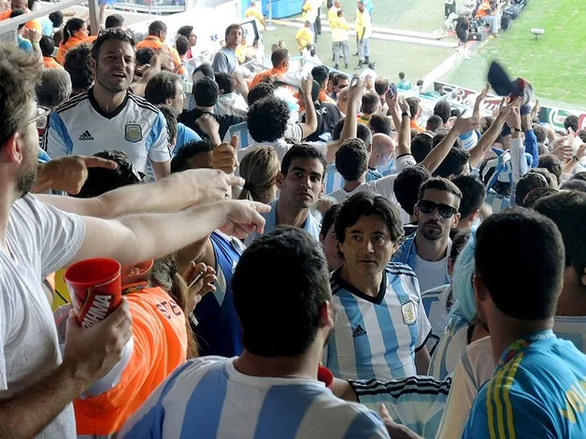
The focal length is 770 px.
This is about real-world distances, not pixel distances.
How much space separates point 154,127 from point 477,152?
3.18 metres

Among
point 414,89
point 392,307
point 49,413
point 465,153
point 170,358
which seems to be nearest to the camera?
point 49,413

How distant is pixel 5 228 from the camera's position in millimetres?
1836

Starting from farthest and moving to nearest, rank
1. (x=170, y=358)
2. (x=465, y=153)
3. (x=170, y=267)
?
(x=465, y=153), (x=170, y=267), (x=170, y=358)

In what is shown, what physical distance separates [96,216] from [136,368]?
69 centimetres

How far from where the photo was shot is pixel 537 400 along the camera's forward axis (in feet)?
5.92

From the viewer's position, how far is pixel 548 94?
20.7 meters

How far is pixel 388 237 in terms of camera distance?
137 inches

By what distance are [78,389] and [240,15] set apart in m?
16.2

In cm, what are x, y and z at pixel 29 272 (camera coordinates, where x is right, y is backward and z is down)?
(-64, -189, 13)

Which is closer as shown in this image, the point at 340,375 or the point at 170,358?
the point at 170,358

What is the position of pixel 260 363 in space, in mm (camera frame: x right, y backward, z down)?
(-78, -1853, 346)

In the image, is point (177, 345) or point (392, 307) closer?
point (177, 345)

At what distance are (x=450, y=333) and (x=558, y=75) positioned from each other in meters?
21.1

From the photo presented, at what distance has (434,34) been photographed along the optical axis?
2474 cm

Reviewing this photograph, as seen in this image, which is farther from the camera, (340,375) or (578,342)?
(340,375)

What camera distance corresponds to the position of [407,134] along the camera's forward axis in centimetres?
719

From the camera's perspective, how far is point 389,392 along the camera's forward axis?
8.17ft

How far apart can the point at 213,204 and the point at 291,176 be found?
1845mm

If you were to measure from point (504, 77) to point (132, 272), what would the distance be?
6368mm

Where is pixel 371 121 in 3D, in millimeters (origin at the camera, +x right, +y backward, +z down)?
(849, -8360, -1056)

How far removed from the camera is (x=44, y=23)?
12662 millimetres

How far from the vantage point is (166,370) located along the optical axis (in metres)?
2.30
